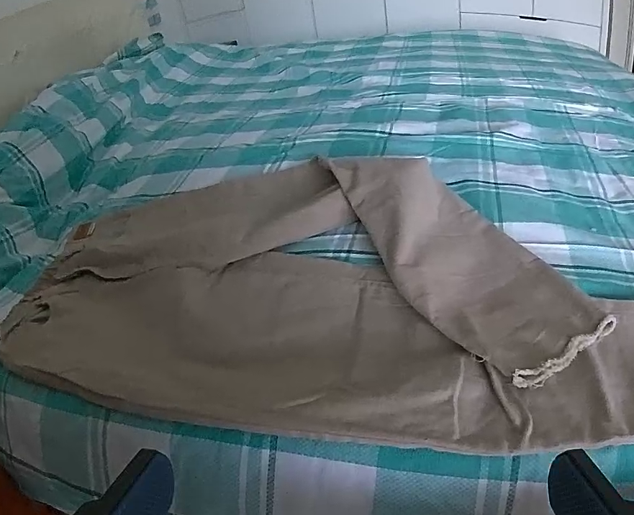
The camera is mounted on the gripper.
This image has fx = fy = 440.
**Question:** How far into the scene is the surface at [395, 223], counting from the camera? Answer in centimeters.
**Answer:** ~46.0 cm

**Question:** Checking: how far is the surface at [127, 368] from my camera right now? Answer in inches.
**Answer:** ~15.5 in

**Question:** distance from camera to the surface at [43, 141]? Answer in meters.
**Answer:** ~0.836 m

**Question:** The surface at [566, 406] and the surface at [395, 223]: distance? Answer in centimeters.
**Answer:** ~25.4 cm

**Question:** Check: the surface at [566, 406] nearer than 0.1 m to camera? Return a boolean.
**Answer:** False

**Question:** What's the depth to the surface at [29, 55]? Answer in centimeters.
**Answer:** ~114.7 cm

